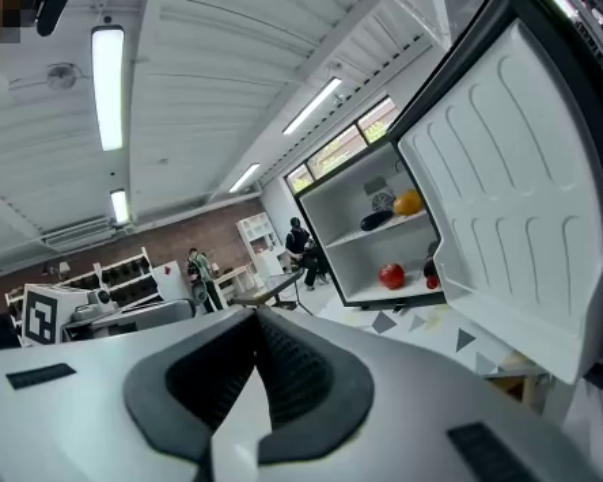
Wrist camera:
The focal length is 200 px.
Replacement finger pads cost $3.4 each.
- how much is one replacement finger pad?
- $3.4
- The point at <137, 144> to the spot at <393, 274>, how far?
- approximately 2.50 metres
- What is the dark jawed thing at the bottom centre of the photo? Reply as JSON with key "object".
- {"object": "gripper"}
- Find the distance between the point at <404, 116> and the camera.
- approximately 0.33 metres
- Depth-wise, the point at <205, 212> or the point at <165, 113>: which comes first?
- the point at <165, 113>
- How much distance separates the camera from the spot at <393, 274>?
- approximately 0.65 metres
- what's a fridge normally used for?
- keeping food cold
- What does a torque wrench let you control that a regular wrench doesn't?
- It lets you tighten a fastener to a specific torque.
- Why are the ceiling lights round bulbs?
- They aren't round bulbs, they're long rectangular strip lights.
